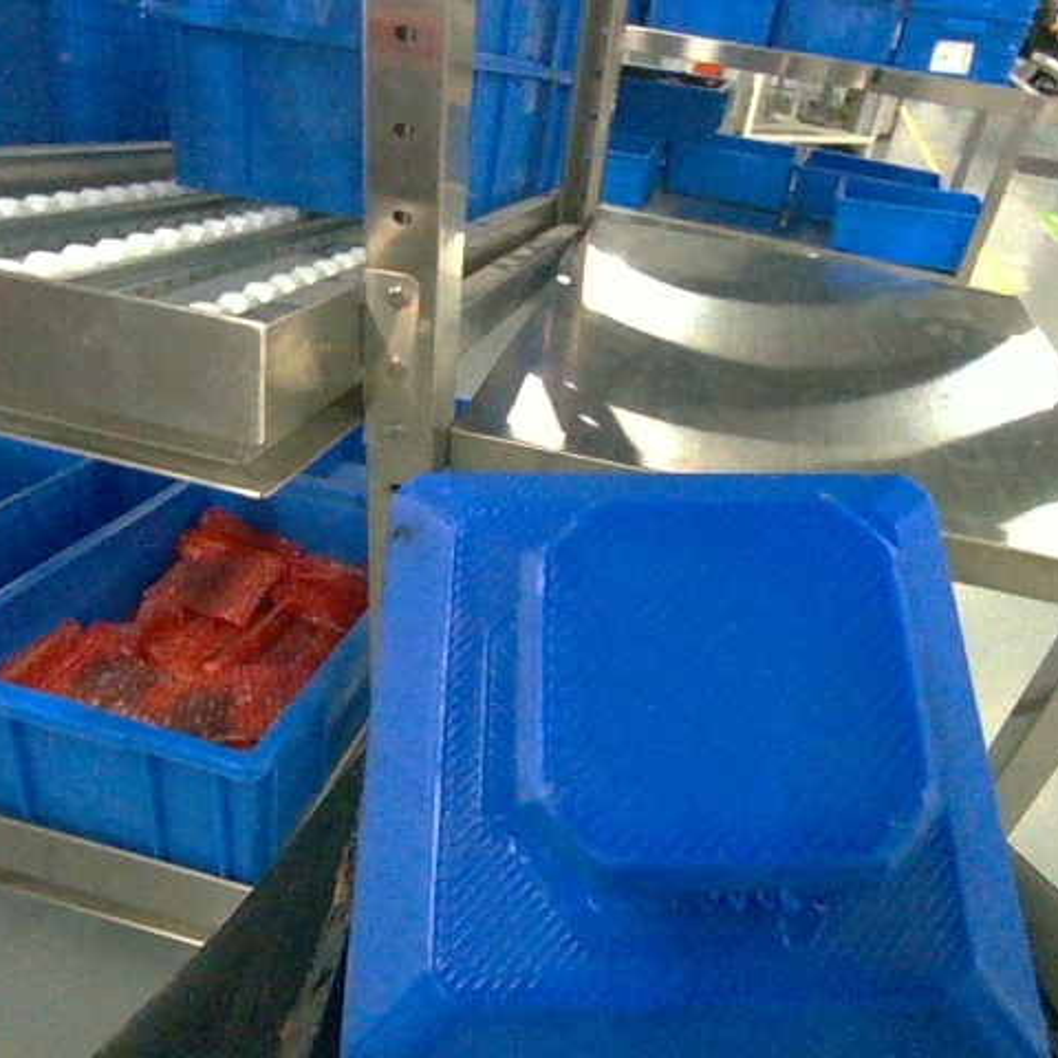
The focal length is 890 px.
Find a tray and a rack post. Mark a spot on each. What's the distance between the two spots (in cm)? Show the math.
Tray: pixel (686, 750), depth ≈ 6.1 cm
Rack post: pixel (415, 223), depth ≈ 54.0 cm
Difference in the image plane ≈ 23.5 cm
Depth difference = 54.0 - 6.1 = 47.9 cm
Total distance = sqrt(difference in the image plane^2 + depth difference^2) = sqrt(23.5^2 + 47.9^2) = 53.4 cm
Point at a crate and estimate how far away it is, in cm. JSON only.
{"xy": [100, 763], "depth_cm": 75.9}
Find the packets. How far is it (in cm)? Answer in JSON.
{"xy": [199, 642], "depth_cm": 97.4}
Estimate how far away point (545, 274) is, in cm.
97.6
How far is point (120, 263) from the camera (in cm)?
66.4
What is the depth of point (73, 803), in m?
0.80
